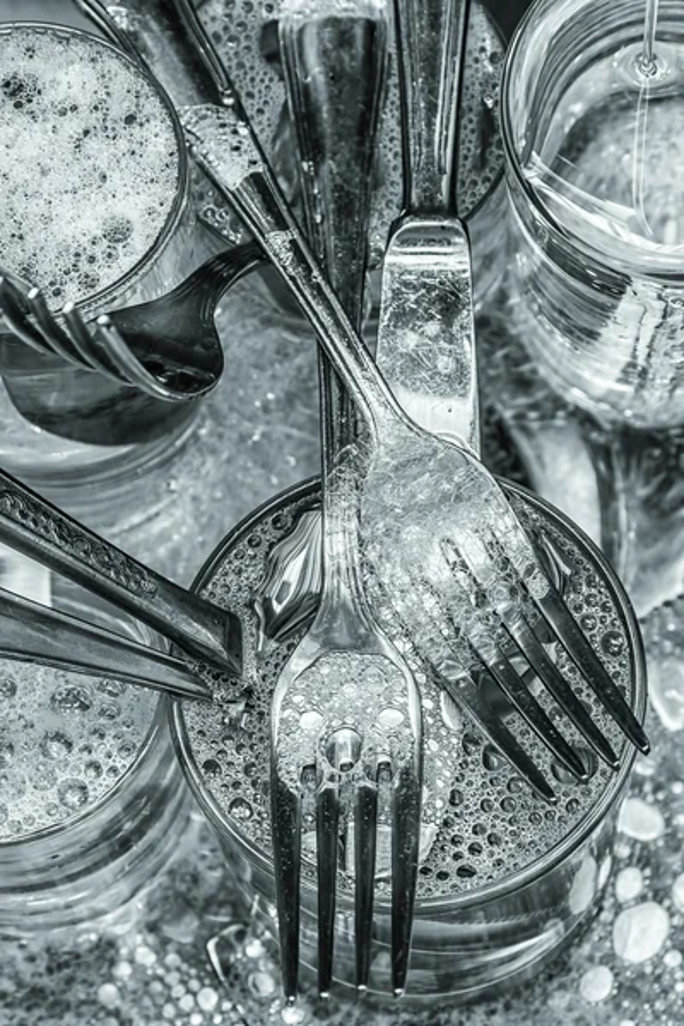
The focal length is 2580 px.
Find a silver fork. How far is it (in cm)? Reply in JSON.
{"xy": [409, 459], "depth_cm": 44.0}
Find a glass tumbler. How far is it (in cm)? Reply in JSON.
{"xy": [481, 903], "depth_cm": 43.7}
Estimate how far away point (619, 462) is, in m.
0.499
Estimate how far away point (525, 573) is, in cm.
43.2
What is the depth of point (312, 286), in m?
0.456
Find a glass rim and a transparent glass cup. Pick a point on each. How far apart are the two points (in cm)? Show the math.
Glass rim: pixel (474, 891), depth ≈ 43.3 cm
Transparent glass cup: pixel (476, 913), depth ≈ 44.3 cm
Difference across the image ≈ 0.5 cm
Depth difference = 44.3 - 43.3 = 1.0 cm
Distance = sqrt(difference across the image^2 + depth difference^2) = sqrt(0.5^2 + 1.0^2) = 1.1 cm
